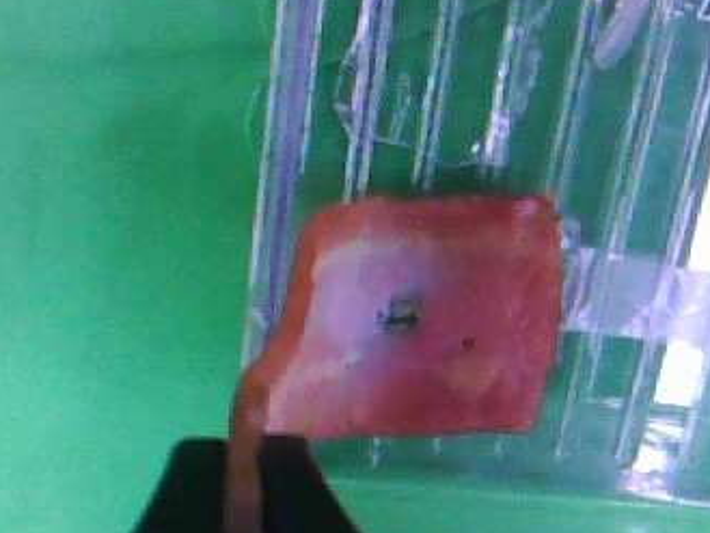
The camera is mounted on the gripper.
How far does pixel [195, 335] lie from the point of view of this shot (inches)? A rough figure will do. 7
For this image, determine the depth of pixel [108, 499]. Give it in inches. A rough figure will do. 8
Distance from camera to pixel [305, 404]: does it exceed 5 in? Yep.
Any idea how far pixel [108, 499] is from pixel [352, 426] (inches)? A rough figure will do. 2
